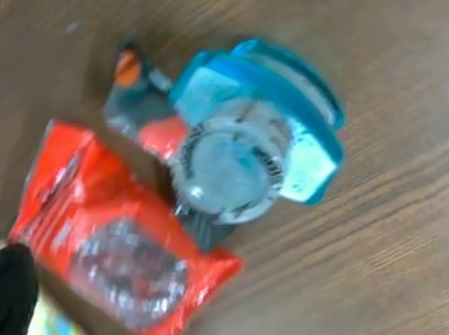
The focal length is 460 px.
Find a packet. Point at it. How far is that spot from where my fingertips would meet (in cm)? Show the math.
Where the fingertips would meet: pixel (252, 270), depth: about 9.5 cm
Packet: pixel (100, 231), depth: about 30.0 cm
Forward = object depth - fingertip depth = 30.0 - 9.5 = 20.5 cm
Right of the fingertips: about -10.1 cm
Down from the fingertips: about 4.9 cm
Straight-line distance = sqrt(forward^2 + right^2 + down^2) = sqrt(20.5^2 + (-10.1)^2 + 4.9^2) = 23.4 cm
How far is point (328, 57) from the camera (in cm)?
28.7
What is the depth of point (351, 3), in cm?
27.9
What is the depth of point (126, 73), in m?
0.275
